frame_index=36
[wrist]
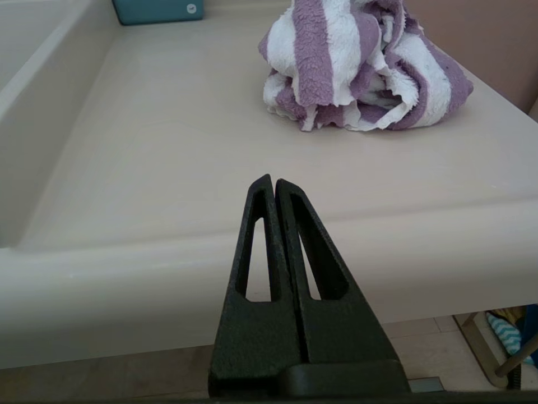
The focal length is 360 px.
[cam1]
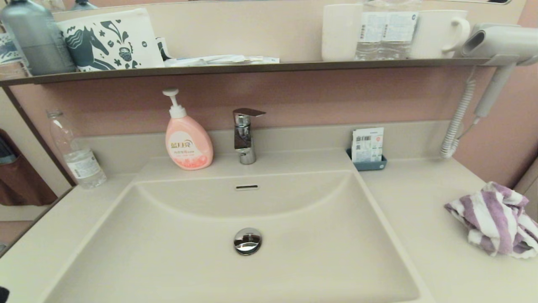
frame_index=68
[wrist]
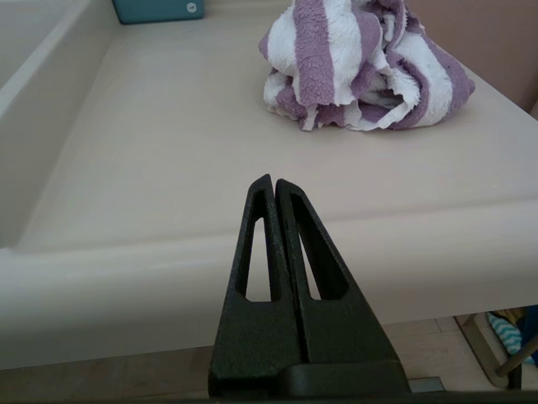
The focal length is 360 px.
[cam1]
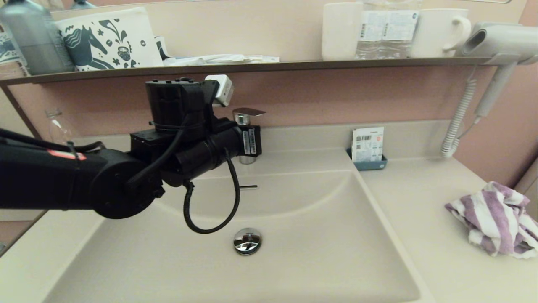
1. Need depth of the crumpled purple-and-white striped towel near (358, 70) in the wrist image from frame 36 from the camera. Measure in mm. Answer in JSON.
{"estimate_mm": 245}
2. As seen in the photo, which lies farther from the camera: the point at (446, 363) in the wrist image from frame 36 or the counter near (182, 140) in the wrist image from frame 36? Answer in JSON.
{"estimate": "point at (446, 363) in the wrist image from frame 36"}
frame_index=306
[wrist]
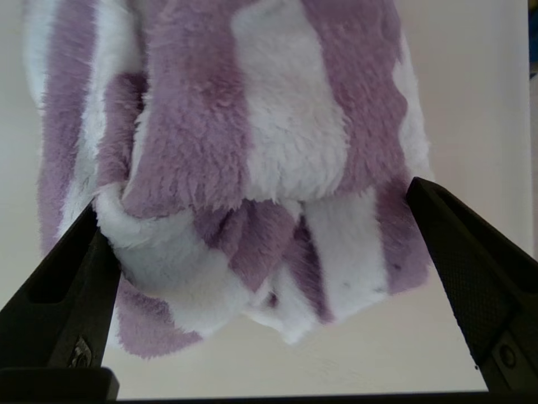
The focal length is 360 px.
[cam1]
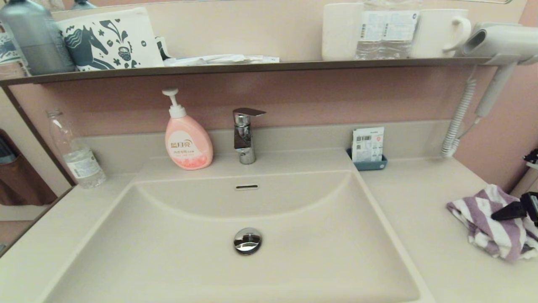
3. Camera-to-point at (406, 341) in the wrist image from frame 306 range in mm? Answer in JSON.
{"estimate_mm": 167}
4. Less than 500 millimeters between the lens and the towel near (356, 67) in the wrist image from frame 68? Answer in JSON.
{"estimate": true}
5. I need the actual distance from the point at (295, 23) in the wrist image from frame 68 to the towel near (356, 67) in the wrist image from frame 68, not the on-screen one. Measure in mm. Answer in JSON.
{"estimate_mm": 49}
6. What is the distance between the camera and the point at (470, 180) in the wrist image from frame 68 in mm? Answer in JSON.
{"estimate_mm": 230}
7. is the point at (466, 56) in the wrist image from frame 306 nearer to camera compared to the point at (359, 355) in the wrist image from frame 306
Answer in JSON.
{"estimate": true}
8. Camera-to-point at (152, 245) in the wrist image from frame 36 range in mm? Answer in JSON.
{"estimate_mm": 190}
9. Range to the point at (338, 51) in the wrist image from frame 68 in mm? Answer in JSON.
{"estimate_mm": 233}
